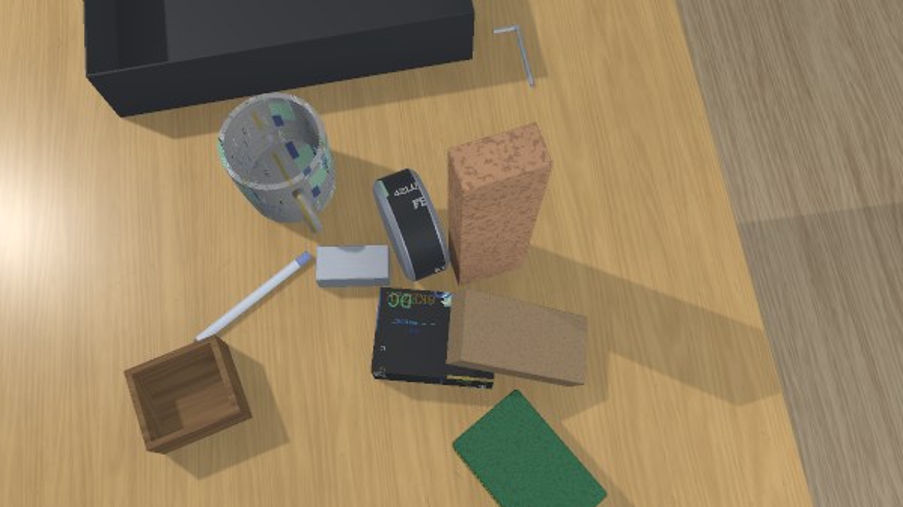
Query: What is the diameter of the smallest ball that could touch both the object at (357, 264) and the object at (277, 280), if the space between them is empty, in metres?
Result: 0.007
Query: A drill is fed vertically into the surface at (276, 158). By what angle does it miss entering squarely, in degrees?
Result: 0
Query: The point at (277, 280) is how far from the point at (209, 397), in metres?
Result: 0.107
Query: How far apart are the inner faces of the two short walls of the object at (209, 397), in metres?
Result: 0.063
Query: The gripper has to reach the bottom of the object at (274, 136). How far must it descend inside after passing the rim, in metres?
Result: 0.068
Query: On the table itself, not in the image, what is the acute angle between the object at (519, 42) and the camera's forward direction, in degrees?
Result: 12
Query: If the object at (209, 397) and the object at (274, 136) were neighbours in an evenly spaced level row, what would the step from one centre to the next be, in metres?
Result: 0.198
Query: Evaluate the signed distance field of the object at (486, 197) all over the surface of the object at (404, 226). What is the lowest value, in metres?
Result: 0.004
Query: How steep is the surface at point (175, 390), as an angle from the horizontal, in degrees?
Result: 0
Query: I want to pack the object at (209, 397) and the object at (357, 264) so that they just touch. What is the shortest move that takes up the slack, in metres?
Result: 0.087
